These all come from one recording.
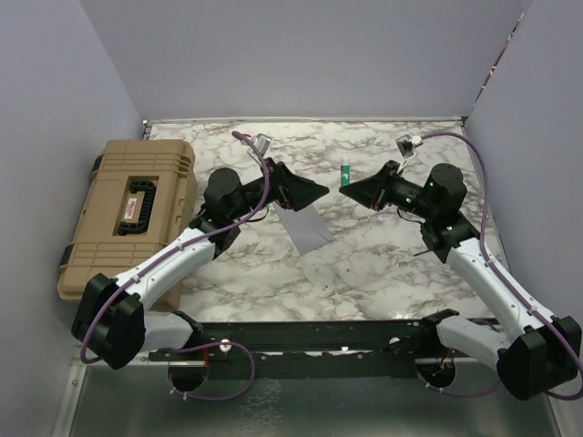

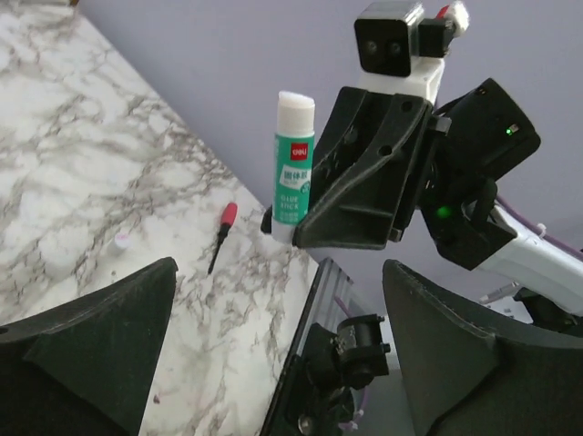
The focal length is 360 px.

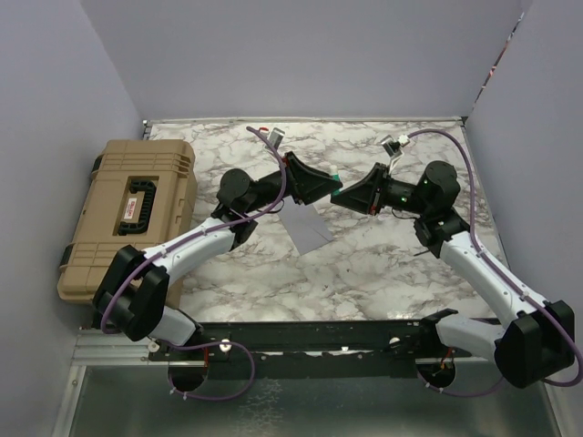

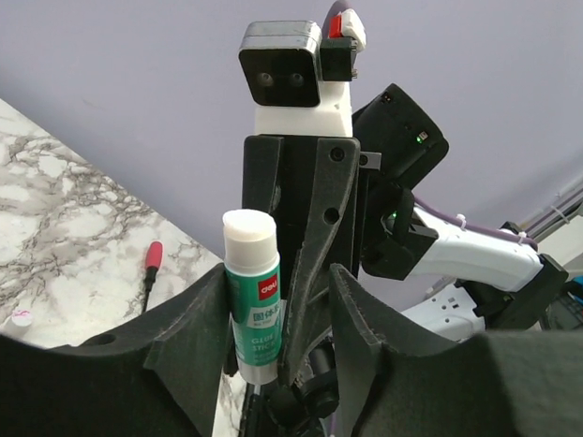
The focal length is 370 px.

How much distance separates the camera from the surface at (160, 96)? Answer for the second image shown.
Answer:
From the lens, the surface at (160, 96) is about 29.4in away.
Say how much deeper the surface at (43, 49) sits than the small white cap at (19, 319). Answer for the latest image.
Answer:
The difference in camera distance, the surface at (43, 49) minus the small white cap at (19, 319), is 9.7in.
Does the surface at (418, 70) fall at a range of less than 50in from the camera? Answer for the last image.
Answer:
yes
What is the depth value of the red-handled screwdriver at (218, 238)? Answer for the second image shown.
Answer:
From where the picture was taken, the red-handled screwdriver at (218, 238) is about 23.8in away.
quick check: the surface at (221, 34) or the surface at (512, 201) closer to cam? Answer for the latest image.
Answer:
Of the two, the surface at (221, 34) and the surface at (512, 201), the one nearest the camera is the surface at (221, 34).
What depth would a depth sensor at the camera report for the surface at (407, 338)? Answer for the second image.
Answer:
From the lens, the surface at (407, 338) is about 4.6in away.
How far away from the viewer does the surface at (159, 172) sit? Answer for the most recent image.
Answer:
In camera coordinates, the surface at (159, 172) has a depth of 27.8in.
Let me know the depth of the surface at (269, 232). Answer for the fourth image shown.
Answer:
The surface at (269, 232) has a depth from the camera of 4.8in.
